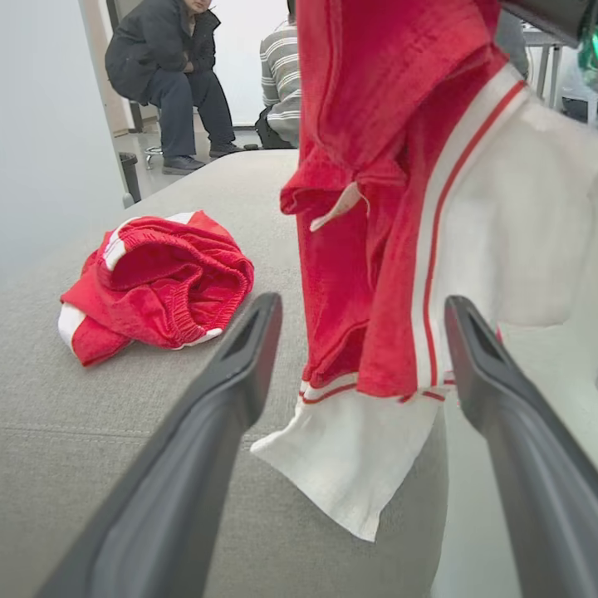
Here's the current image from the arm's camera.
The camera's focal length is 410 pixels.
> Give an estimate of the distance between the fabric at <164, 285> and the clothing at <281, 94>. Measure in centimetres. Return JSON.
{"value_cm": 174.2}
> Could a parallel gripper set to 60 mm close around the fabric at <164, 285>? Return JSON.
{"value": false}
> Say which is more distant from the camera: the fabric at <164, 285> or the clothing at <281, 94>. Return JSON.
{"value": "clothing"}
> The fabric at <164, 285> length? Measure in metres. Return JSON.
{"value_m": 0.168}
